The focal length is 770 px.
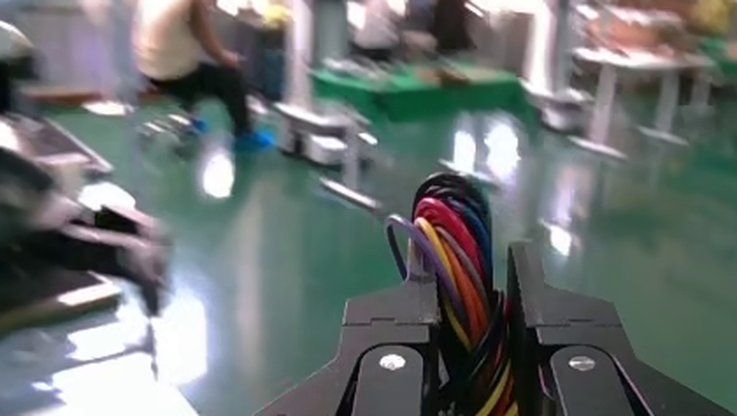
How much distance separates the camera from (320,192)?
3.510 metres

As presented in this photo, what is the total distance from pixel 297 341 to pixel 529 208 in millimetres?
1811

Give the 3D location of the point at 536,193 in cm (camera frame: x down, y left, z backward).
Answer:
(-7.0, -86.8, -391.1)

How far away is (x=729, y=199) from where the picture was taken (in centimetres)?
379.9

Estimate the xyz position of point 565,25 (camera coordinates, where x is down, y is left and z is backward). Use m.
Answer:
(-1.111, -1.211, -4.666)

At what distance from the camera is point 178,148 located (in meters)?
4.267

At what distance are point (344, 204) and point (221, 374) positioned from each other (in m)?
1.375

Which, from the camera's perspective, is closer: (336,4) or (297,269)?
(297,269)

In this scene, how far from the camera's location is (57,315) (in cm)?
170.3

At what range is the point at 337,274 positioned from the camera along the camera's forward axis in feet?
8.843

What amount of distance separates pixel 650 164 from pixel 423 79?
1707mm

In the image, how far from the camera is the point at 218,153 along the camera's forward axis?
13.637ft

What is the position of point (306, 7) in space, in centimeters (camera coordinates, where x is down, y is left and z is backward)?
(-99.4, 30.2, -392.0)

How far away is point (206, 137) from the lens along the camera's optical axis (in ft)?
14.631

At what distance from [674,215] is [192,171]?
7.751 ft

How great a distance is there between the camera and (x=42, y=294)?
174.9 cm

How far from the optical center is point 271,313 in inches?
96.16

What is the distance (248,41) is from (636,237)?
240.6cm

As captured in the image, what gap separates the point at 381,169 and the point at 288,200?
743 millimetres
